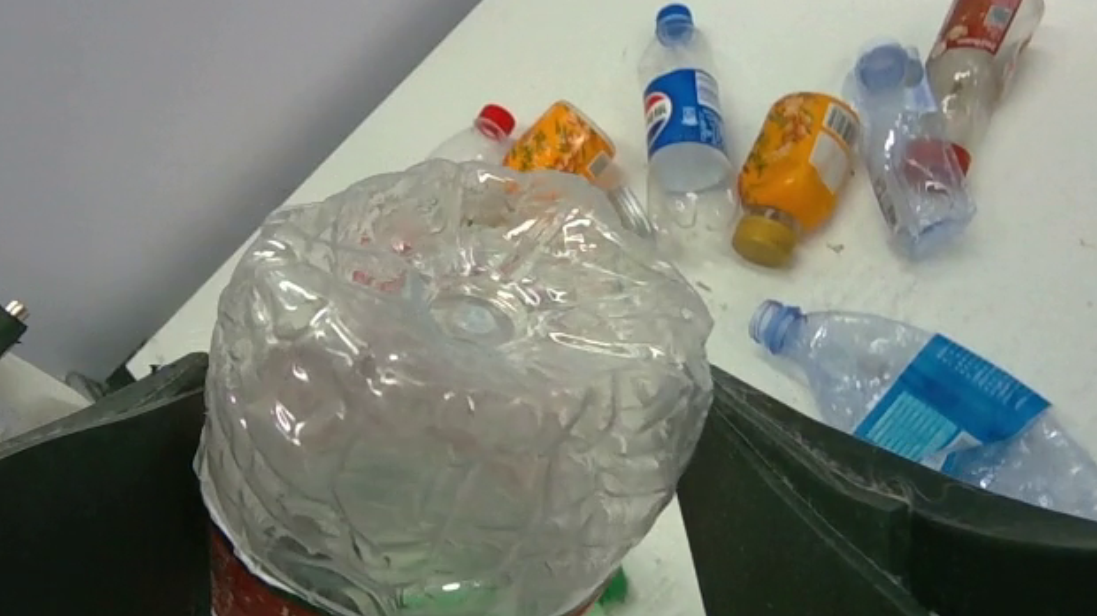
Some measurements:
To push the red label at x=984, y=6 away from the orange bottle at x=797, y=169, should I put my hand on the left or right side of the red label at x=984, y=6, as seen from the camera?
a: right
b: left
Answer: b
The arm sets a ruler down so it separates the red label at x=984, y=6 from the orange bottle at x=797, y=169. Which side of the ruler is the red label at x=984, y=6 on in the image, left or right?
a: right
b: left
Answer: a
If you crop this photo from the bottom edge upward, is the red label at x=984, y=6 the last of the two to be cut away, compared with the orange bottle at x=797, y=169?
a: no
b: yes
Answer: b
